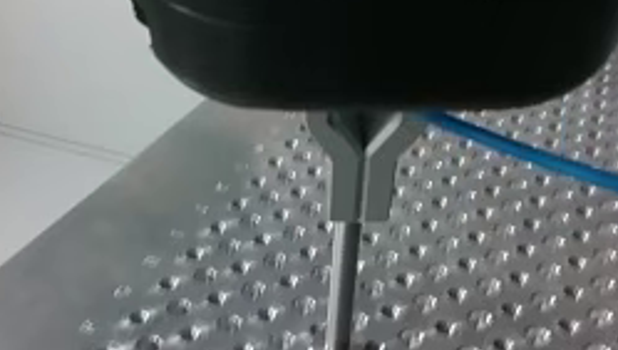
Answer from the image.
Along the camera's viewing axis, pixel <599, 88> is 44.7 centimetres out.
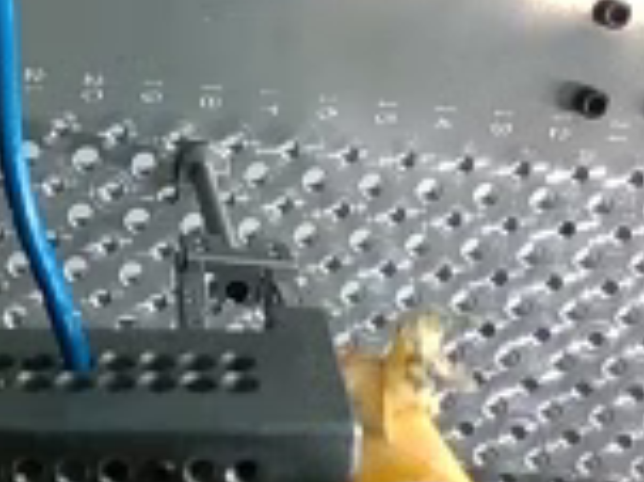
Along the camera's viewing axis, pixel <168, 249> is 46.9 centimetres out.
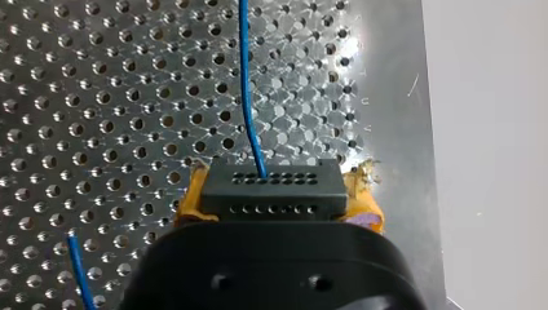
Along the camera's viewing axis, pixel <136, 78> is 26.4 centimetres out.
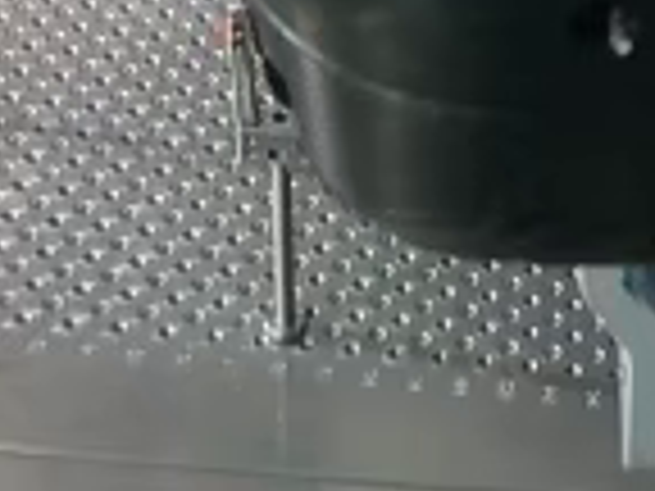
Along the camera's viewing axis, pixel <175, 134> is 71.1 centimetres out.
